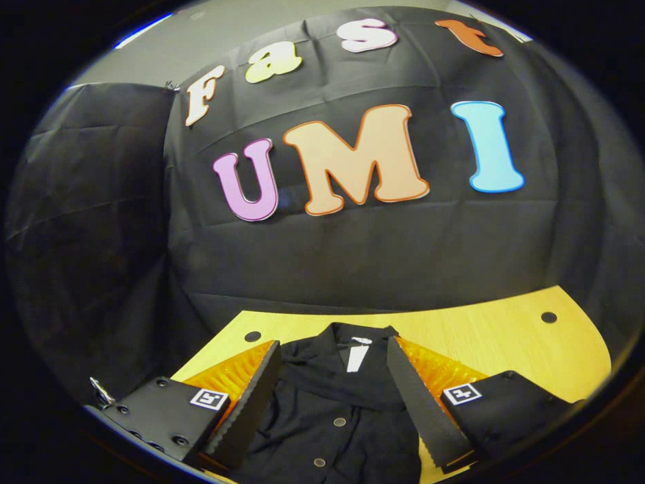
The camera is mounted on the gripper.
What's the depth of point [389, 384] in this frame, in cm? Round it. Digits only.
30

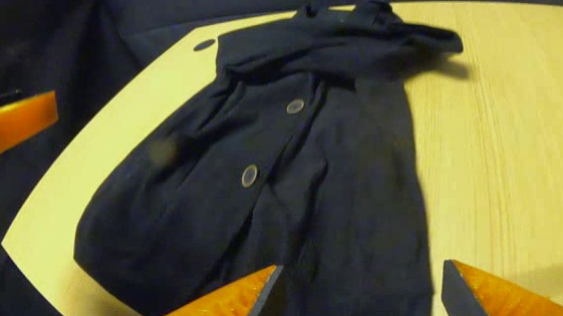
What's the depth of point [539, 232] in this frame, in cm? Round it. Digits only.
18

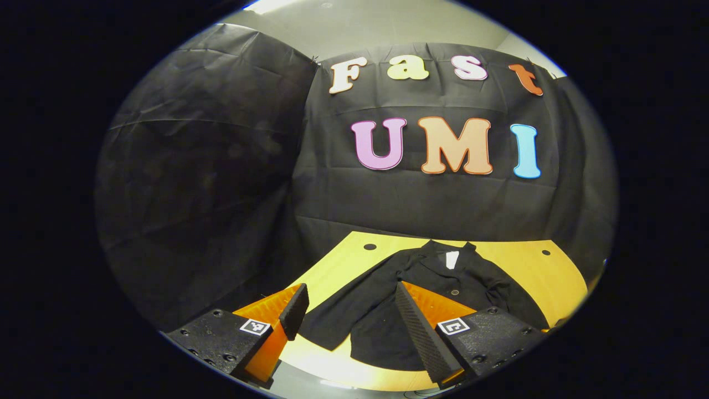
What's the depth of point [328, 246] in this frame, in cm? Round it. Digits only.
100

